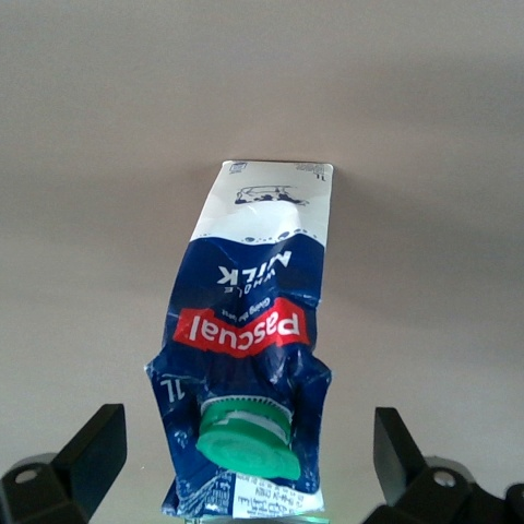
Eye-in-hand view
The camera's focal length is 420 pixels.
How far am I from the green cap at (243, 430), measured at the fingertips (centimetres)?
3.9 cm.
